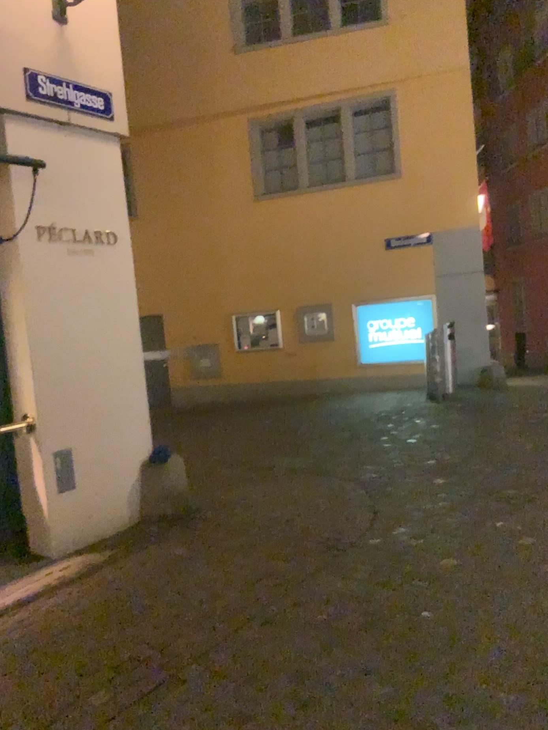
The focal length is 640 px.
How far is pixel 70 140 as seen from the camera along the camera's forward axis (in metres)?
4.61

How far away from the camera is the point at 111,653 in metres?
3.08

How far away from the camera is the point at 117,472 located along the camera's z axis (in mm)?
4895

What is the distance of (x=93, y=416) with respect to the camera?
4758 millimetres

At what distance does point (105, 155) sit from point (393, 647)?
3.97 metres

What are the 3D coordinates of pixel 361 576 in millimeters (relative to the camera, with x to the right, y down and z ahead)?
(495, 1203, 3648)

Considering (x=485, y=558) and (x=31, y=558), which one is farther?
(x=31, y=558)

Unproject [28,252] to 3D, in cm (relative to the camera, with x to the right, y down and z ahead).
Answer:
(-169, -77, 437)

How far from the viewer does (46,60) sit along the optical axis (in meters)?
4.41

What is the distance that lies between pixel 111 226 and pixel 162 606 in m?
2.82

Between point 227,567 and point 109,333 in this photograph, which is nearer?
point 227,567

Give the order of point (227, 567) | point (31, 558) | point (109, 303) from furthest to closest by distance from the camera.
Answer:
point (109, 303), point (31, 558), point (227, 567)

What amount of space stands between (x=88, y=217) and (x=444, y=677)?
3.80 metres

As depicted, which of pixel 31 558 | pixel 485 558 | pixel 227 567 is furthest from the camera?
pixel 31 558

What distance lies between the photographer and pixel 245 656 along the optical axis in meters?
2.92

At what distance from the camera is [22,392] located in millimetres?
4390

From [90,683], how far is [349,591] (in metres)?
1.39

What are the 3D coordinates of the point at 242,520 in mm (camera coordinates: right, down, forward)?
(-241, 1176, 4851)

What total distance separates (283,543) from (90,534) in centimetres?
145

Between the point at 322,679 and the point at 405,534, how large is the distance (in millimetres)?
1701

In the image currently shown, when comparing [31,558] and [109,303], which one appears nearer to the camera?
[31,558]

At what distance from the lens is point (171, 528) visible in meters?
4.75

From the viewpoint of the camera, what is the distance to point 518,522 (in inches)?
166
